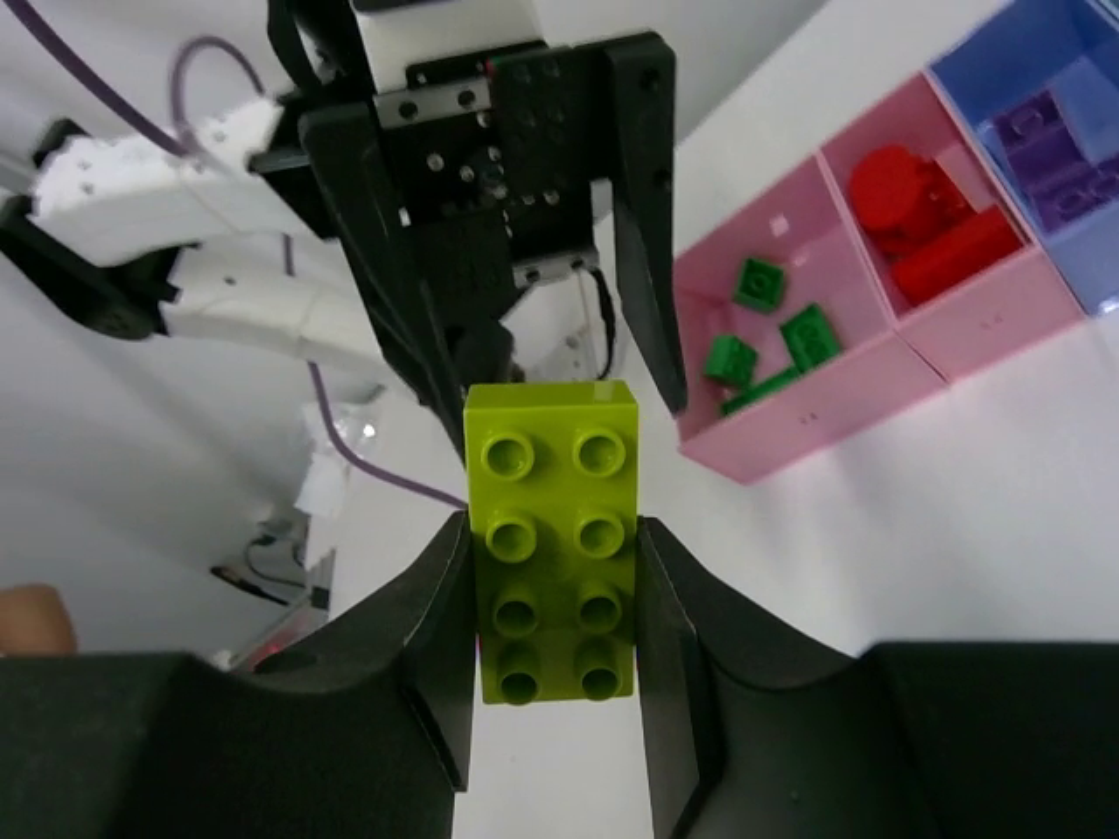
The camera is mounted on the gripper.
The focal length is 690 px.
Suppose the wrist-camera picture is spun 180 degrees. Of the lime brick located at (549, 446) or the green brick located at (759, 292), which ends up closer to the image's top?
the lime brick
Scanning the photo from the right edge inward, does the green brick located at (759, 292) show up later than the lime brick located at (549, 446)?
no
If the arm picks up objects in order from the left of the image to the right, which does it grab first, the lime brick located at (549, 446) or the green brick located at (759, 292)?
the lime brick
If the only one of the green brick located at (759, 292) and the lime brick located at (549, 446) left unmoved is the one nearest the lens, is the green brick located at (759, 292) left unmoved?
no
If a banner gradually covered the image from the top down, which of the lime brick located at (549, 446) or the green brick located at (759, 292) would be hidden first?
the green brick
